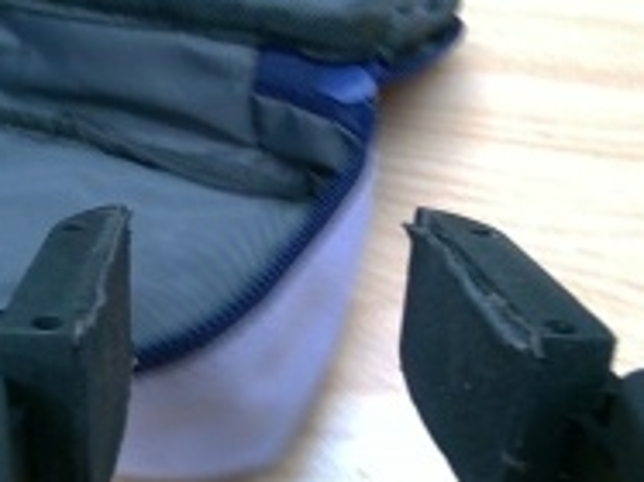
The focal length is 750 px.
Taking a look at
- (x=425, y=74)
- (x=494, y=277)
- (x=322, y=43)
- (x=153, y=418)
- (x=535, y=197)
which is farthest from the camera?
(x=425, y=74)

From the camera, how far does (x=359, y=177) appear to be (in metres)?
0.16

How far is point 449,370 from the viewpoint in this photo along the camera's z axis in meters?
0.09

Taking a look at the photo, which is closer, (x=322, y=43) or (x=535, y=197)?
(x=322, y=43)

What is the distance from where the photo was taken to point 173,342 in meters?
0.10

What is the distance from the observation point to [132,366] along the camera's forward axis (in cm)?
9.1

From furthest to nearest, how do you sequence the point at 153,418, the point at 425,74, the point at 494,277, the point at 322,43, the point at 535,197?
the point at 425,74, the point at 535,197, the point at 322,43, the point at 153,418, the point at 494,277

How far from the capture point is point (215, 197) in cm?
19.9

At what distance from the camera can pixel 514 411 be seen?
78 millimetres

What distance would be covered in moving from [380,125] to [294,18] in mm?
58

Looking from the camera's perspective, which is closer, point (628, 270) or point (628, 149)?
point (628, 270)

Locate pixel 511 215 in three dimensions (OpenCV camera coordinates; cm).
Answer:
(4.8, -0.7, 20.4)

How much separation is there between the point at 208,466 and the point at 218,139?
94 mm

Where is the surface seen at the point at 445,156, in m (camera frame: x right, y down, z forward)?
(0.034, -0.024, 0.220)

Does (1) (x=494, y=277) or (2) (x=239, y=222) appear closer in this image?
(1) (x=494, y=277)

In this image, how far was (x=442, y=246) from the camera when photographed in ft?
0.32

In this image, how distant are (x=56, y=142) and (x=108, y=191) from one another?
0.03 meters

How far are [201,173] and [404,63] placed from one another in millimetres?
61

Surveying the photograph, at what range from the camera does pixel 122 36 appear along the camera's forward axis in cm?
19.5

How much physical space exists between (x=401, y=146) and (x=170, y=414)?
0.432 feet

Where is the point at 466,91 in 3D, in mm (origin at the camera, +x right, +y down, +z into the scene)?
(43, -46, 239)

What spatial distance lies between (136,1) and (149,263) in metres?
0.07

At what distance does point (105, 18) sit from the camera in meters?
0.20
